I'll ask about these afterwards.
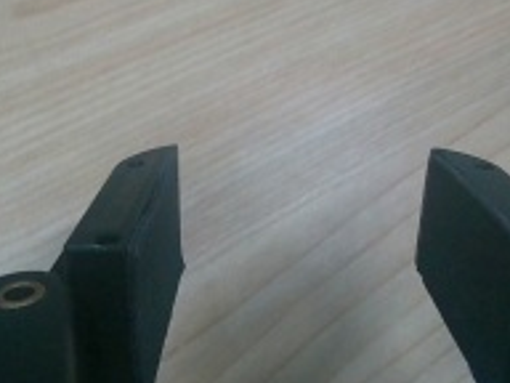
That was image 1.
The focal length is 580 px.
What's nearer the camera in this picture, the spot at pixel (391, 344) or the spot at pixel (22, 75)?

spot at pixel (391, 344)

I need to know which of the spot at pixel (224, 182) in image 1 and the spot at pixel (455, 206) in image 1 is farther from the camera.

spot at pixel (224, 182) in image 1

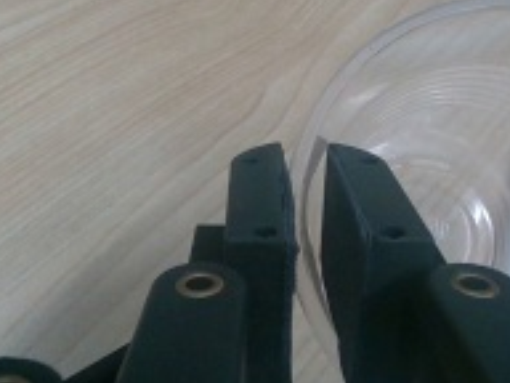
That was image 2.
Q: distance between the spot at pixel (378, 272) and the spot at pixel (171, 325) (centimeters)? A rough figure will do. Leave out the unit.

3

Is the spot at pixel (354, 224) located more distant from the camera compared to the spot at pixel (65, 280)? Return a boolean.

false

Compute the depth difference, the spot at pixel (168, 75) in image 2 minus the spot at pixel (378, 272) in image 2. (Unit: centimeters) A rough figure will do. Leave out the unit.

12

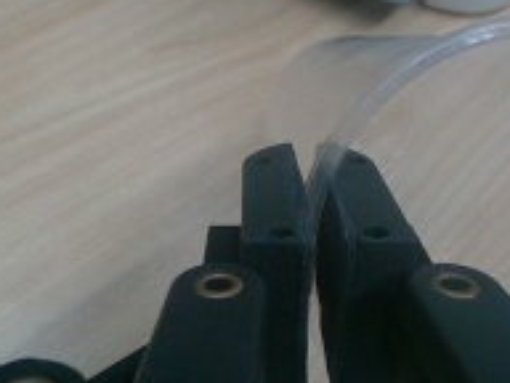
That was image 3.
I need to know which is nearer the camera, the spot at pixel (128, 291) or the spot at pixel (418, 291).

spot at pixel (418, 291)

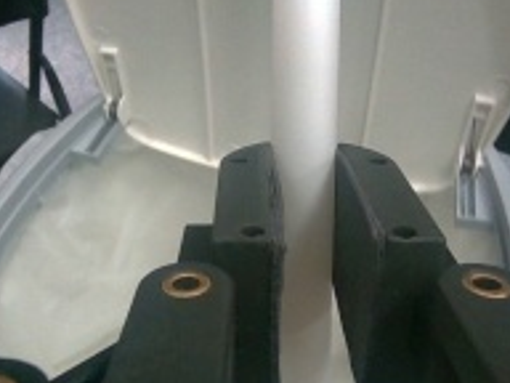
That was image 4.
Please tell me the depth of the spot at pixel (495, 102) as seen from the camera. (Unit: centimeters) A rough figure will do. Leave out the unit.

20

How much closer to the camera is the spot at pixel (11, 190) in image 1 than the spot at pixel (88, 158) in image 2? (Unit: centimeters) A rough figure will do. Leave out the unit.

5

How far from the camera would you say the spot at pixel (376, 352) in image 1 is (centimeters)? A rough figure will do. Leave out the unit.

12

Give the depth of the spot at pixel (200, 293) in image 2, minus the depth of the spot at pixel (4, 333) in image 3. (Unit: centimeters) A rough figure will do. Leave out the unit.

-11

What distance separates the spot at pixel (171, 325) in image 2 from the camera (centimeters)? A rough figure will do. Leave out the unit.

7

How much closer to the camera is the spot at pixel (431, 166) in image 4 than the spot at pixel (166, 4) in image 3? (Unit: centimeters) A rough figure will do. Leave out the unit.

4

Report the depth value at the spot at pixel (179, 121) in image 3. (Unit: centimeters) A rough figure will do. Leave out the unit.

23

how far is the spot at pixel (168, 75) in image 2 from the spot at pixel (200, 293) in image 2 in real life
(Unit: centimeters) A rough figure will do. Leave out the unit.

14

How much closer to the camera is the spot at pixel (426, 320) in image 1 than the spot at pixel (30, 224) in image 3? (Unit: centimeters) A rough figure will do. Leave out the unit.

8

